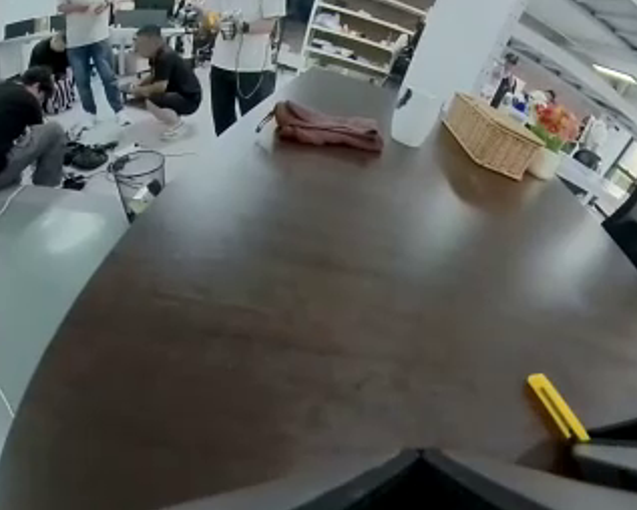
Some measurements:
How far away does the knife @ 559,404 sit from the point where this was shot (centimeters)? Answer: 15.3 centimeters.
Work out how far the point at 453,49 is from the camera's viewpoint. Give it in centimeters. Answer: 88.6 centimeters.
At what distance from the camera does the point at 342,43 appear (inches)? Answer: 190.8 inches.
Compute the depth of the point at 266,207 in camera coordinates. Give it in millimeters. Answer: 293 millimeters.
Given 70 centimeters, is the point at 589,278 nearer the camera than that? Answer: Yep.
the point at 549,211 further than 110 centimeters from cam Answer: Nope.
